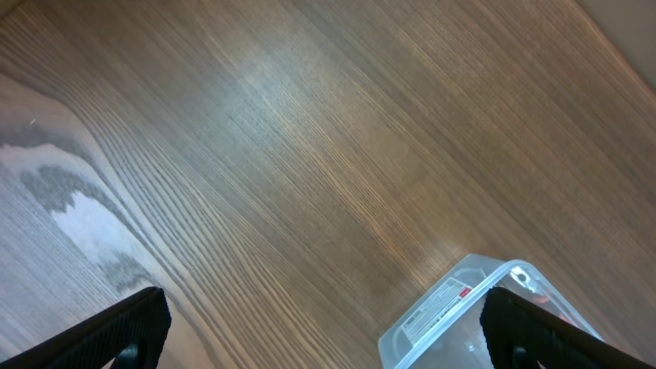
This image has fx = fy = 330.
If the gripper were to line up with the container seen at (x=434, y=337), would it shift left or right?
right
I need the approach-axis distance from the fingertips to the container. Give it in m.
0.138
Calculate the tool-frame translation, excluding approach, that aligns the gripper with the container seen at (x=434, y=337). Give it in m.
right by 0.095, down by 0.183
